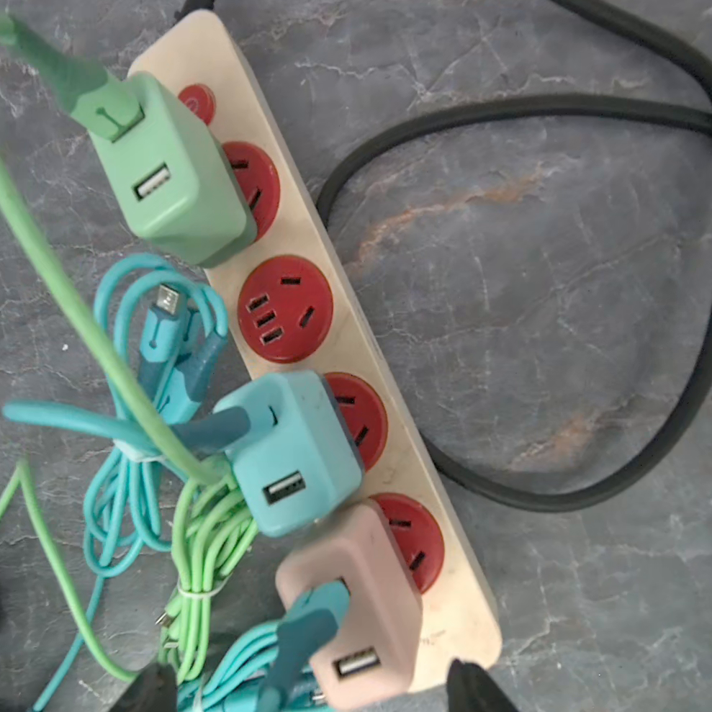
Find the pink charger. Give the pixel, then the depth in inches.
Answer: [355, 604], 4.9 inches
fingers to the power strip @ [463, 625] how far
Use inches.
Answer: 3.6
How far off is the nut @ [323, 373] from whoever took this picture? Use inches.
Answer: nut not found
